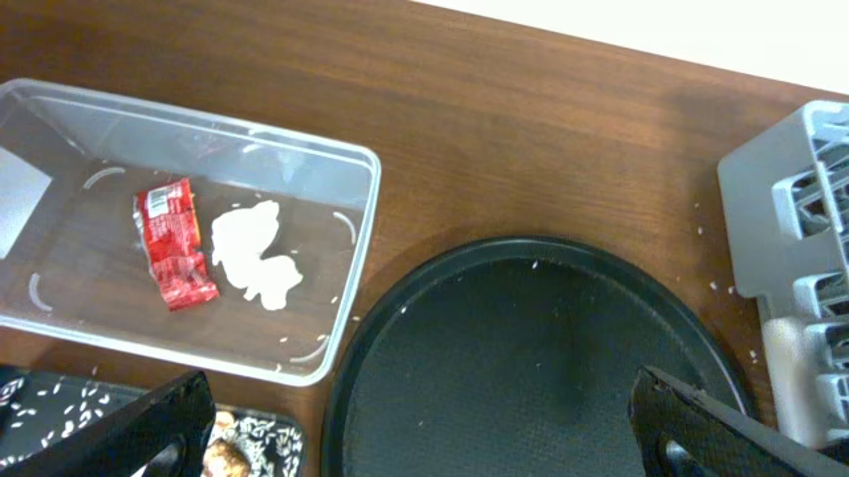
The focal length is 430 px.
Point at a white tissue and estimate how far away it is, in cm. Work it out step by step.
Location: (256, 255)
Opposite edges: (237, 209), (271, 310)
Size in pixels = sqrt((271 - 237)^2 + (310 - 209)^2) = 107 px
Physical size ≈ 9.5 cm
Distance = focal length * physical size / size in pixels = 430 * 9.5 / 107 = 38.2 cm
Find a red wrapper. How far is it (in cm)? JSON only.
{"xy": [174, 245], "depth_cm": 38.5}
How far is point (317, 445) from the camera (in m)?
0.351
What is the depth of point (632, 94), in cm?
51.7
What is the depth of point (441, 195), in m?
0.447
